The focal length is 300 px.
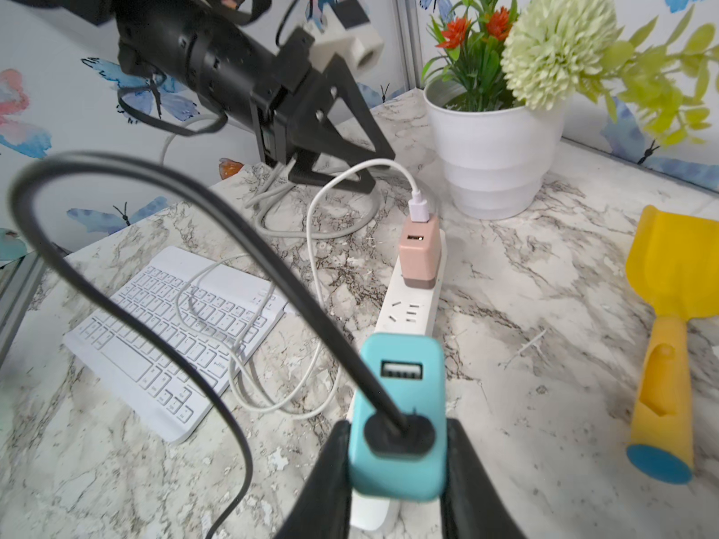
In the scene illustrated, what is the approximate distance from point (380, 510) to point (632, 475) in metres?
0.14

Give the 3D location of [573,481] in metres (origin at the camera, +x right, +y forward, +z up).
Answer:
(0.123, 0.162, -0.114)

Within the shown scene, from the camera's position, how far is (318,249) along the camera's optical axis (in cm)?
36.4

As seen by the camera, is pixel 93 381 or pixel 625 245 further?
pixel 93 381

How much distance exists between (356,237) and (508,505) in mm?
265

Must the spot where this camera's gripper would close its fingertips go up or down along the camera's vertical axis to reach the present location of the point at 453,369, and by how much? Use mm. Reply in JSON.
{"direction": "down", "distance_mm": 21}

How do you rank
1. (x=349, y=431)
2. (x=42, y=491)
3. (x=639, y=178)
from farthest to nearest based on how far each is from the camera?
(x=639, y=178)
(x=42, y=491)
(x=349, y=431)

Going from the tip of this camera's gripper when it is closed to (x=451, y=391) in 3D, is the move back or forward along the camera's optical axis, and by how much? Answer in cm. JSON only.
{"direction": "forward", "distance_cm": 11.9}

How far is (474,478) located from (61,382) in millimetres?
434

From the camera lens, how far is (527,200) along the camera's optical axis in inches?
11.54

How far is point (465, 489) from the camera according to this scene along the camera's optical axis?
6.6 cm

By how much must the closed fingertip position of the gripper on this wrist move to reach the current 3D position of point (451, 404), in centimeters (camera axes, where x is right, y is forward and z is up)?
(5.6, 11.4, -4.0)

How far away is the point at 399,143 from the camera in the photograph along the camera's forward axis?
18.71 inches

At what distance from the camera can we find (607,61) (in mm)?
167

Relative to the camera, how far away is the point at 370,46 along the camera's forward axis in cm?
24.0

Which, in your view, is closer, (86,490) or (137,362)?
(86,490)

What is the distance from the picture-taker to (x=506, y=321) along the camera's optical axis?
0.770ft

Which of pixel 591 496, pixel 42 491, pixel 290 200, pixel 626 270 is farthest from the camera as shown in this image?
pixel 290 200

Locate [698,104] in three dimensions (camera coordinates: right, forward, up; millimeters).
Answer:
(205, 162, 93)

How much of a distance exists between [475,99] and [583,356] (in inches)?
8.60

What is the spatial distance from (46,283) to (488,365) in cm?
61.4

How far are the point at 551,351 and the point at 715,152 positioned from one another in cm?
27.4

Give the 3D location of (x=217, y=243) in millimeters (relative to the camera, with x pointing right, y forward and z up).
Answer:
(-190, 431, 33)

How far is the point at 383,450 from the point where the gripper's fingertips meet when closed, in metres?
0.03

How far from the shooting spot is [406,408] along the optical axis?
7.8cm

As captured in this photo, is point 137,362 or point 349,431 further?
point 137,362

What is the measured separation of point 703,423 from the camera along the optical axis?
158mm
